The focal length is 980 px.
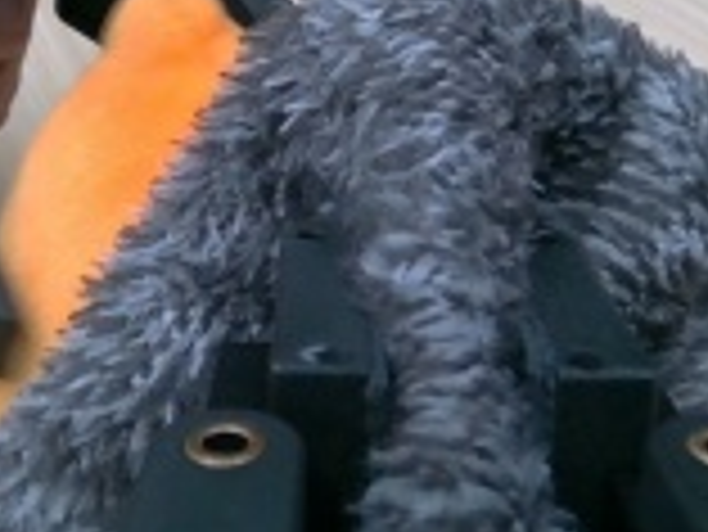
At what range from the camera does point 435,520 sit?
7.1 cm

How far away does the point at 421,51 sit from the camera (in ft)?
0.272

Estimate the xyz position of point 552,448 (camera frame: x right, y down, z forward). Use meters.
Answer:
(0.015, 0.014, 0.075)

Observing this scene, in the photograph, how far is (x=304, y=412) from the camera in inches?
2.86

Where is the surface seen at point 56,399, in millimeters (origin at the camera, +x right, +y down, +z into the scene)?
(-25, 11, 83)

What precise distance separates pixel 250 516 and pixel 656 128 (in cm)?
5.2

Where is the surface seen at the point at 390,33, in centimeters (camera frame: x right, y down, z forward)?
(0.3, -2.0, 8.5)

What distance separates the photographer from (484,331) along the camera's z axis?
0.254ft

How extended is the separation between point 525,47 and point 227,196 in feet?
0.097

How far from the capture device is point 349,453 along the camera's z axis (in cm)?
7.4

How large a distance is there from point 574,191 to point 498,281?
17mm

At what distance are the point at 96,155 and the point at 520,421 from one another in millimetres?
79

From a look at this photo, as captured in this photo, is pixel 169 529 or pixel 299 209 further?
pixel 299 209

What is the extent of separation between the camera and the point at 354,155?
8.3cm

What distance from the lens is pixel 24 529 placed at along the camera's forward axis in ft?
0.265

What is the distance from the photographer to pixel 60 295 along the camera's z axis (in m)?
0.130

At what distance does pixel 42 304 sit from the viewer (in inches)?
5.27

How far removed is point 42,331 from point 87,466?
5.6cm
